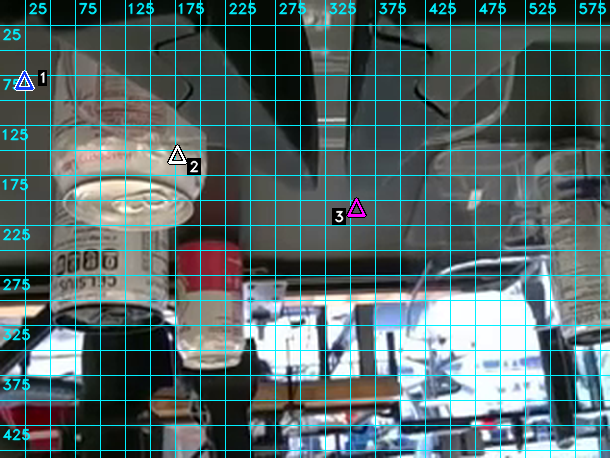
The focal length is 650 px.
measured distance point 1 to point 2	0.189m
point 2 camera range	0.301m
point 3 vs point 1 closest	point 1
